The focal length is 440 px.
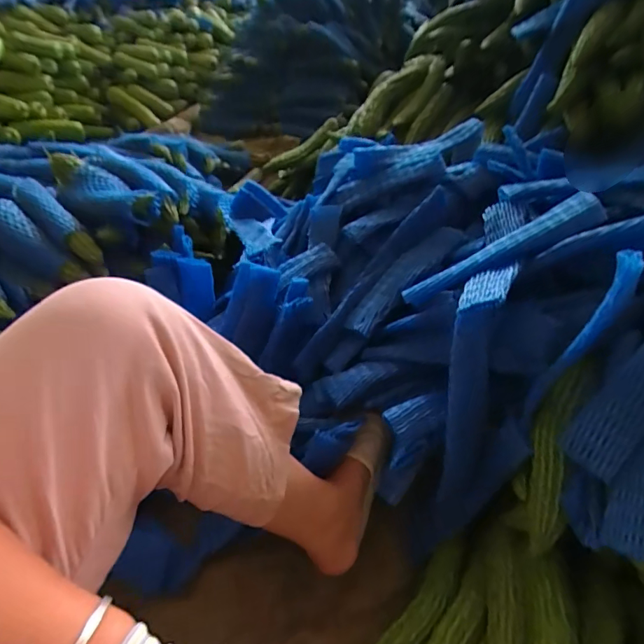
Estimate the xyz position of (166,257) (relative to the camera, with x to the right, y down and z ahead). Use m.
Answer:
(-0.254, -0.105, 0.715)

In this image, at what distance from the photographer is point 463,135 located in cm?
78.2

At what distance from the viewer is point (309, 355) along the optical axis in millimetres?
661

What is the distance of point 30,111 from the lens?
1446 mm

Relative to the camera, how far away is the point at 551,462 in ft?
1.50

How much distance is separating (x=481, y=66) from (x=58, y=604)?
3.746 feet

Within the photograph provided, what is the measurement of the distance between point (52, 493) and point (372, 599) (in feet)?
1.33

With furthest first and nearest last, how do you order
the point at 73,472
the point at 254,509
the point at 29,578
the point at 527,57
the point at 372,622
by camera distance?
1. the point at 527,57
2. the point at 372,622
3. the point at 254,509
4. the point at 73,472
5. the point at 29,578

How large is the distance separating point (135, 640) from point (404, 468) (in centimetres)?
35.0

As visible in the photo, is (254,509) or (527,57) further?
(527,57)

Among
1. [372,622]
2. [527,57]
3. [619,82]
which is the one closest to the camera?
[372,622]

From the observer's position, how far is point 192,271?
72.6 centimetres

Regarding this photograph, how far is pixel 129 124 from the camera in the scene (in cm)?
165.0

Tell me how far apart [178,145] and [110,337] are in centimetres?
101.6

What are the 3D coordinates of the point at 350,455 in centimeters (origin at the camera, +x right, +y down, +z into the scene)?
(3.8, 17.7, 58.2)

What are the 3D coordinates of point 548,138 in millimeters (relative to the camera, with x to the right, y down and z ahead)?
(390, -315, 753)

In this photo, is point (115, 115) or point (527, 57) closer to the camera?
point (527, 57)

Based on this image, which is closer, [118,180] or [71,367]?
[71,367]

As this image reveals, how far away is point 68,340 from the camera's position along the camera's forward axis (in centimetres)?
32.8

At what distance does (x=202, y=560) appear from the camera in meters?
0.57

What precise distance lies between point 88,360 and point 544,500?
44.8 cm

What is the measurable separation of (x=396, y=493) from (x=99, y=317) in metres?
0.39

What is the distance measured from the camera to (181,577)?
0.56m
